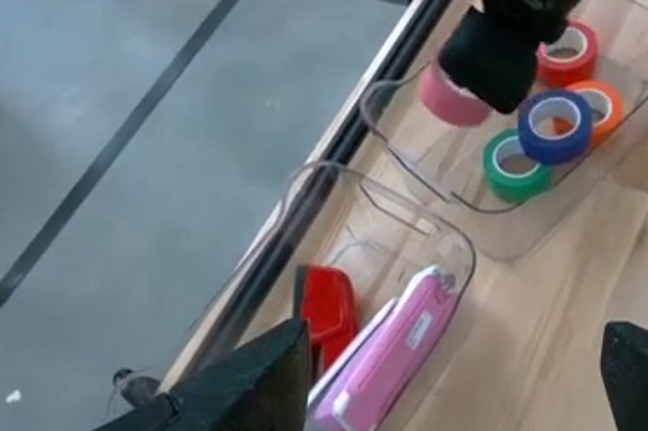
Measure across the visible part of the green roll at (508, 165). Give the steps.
Real size: about 6.0 cm
Opposite edges: (489, 143), (533, 194)
Size in the image = sqrt((533 - 489)^2 + (194 - 143)^2) = 67 px
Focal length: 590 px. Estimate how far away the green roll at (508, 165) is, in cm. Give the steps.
Distance = focal length * real size / size in the image = 590 * 6.0 / 67 = 52.8 cm
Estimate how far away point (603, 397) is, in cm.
43.6
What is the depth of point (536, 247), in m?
0.500
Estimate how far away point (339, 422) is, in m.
0.355
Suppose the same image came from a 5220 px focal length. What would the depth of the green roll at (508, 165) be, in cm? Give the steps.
Distance = focal length * real size / size in the image = 5220 * 6.0 / 67 = 467.5 cm
